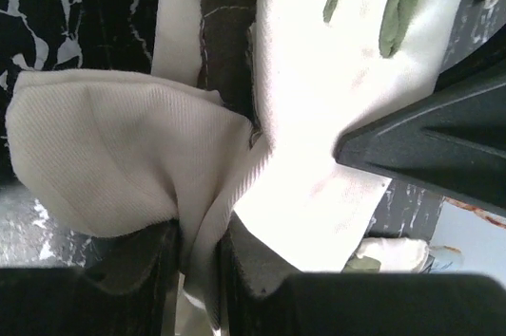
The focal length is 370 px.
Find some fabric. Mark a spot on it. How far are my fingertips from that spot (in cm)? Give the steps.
Where the fingertips would meet: pixel (198, 208), depth: about 14.9 cm
Fabric: pixel (123, 159), depth: about 11.8 cm
Forward = object depth - fingertip depth = 11.8 - 14.9 = -3.1 cm
Right of the fingertips: about -2.4 cm
Down from the fingertips: about -1.9 cm
Distance = sqrt(forward^2 + right^2 + down^2) = sqrt((-3.1)^2 + (-2.4)^2 + (-1.9)^2) = 4.4 cm
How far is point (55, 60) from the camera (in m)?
0.131
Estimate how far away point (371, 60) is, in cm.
15.2
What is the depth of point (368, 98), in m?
0.160
